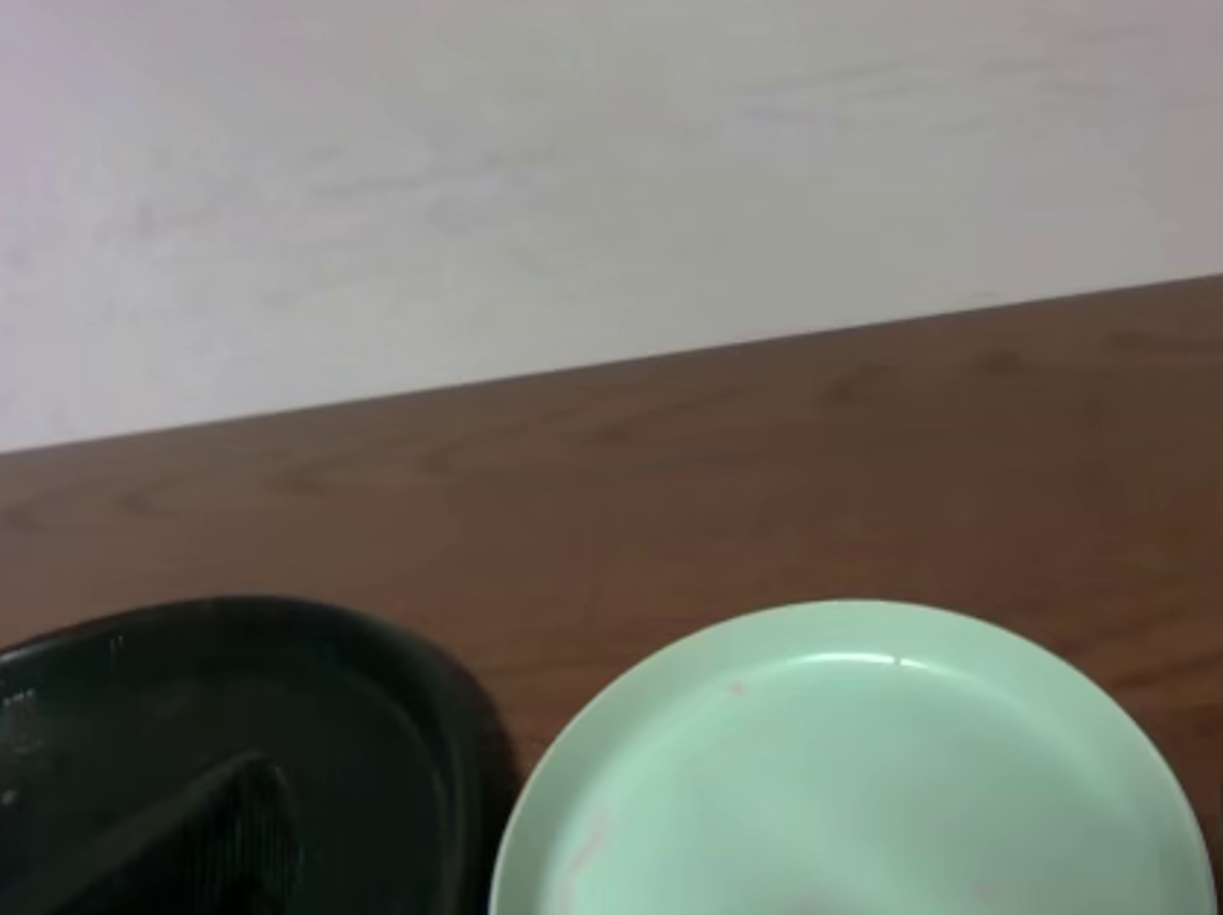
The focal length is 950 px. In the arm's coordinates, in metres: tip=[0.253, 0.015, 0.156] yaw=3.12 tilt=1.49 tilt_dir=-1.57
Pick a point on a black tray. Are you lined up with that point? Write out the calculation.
Black tray: pixel (135, 739)
Going straight down, the gripper lands: below the picture
Offset right in the picture ≈ -0.276 m
Offset up in the picture ≈ 0.207 m
Picture right, in the arm's axes = (cos(yaw), sin(yaw)) = (cos(3.12), sin(3.12)) = (-1.000, 0.022)
Picture up, in the arm's axes = (-sin(yaw), cos(yaw)) = (-0.022, -1.000)
Move = offset right × picture right + offset up × picture up = -0.276 × (-1.000, 0.022) + 0.207 × (-0.022, -1.000) = (0.271, -0.213) m
New position = tip + move = (0.253, 0.015) + (0.271, -0.213) = (0.524, -0.198) m
Distance to move = √(0.271² + (-0.213)²) = 0.345 m
Lined up (within 0.02 m)? 0.345 ≥ 0.02, so no
